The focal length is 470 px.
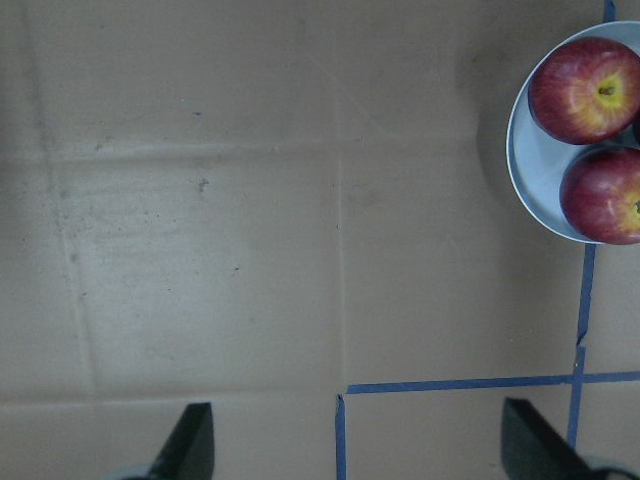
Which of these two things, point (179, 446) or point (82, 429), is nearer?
point (179, 446)

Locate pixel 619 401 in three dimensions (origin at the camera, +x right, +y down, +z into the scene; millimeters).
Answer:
(298, 161, 470)

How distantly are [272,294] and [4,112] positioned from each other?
0.28 meters

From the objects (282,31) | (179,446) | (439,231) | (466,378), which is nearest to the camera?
(179,446)

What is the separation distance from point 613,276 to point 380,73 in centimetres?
28.5

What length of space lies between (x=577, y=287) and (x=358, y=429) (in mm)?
250

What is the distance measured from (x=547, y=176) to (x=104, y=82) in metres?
0.38

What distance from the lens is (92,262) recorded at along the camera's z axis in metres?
0.43

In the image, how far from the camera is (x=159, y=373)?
0.45 metres

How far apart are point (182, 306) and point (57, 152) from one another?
17.2 centimetres

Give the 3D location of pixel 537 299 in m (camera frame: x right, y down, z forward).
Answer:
(0.203, 0.056, 0.443)

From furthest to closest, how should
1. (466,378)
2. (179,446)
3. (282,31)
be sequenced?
(466,378) > (282,31) > (179,446)

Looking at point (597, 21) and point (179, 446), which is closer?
point (179, 446)

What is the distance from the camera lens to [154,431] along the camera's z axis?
0.47m

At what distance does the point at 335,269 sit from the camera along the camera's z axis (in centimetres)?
43.3

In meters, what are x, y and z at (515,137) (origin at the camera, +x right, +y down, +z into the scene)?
(0.166, -0.087, 0.401)

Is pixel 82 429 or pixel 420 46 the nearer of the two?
pixel 420 46

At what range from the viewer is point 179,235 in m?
0.42

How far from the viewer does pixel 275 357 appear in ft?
1.49

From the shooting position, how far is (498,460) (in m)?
0.48

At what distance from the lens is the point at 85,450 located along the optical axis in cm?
47.0

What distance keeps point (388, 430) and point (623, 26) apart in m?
0.41

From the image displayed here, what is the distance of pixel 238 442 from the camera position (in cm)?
47.3
